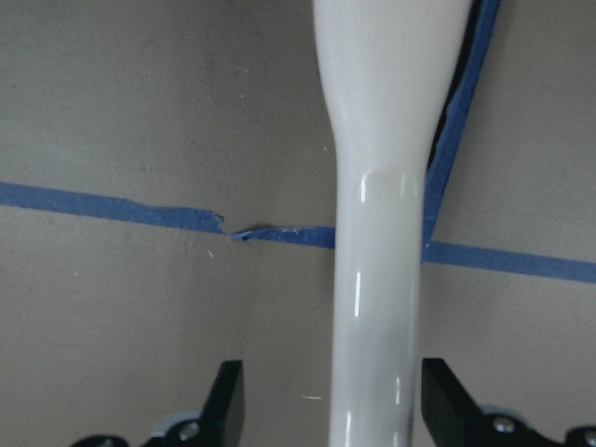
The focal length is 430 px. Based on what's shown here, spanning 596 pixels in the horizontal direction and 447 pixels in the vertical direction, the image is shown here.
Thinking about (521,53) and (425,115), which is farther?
(521,53)

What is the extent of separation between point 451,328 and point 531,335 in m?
0.039

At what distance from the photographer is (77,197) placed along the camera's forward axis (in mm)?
175

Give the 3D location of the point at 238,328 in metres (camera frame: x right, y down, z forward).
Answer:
(-0.030, 0.050, 0.202)

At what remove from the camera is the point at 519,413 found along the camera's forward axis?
224 millimetres

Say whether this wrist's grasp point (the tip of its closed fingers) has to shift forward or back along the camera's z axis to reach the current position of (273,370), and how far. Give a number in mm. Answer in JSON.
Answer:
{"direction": "forward", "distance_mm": 53}

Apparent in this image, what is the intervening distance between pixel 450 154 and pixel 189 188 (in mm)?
104

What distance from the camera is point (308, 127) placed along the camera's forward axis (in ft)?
0.539

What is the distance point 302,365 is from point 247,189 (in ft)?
0.308

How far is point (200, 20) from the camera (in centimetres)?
14.9

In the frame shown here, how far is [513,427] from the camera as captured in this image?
10.6 cm

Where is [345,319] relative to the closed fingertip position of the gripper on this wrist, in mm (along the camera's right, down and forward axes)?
(2, -30, -29)

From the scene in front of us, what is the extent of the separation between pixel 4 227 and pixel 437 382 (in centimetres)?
18.0

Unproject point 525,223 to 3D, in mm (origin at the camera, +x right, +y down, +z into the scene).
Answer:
(93, 1, 180)

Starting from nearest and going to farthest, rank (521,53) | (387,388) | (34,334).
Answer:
(387,388) < (521,53) < (34,334)

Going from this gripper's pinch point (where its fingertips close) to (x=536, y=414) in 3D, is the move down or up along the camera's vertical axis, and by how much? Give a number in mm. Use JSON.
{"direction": "down", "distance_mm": 42}

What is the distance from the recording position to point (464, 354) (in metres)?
0.208

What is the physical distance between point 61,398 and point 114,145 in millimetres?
140

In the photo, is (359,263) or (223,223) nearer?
(359,263)

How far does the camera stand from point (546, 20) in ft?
0.489

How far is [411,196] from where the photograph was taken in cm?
11.4

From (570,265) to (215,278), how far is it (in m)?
0.157

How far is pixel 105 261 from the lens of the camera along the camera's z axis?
187 mm

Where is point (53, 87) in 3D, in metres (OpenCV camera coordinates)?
(-0.092, -0.049, 0.157)

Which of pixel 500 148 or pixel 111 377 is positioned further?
pixel 111 377

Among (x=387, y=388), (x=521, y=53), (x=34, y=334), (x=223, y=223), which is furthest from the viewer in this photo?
(x=34, y=334)

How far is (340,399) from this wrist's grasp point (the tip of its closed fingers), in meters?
0.026
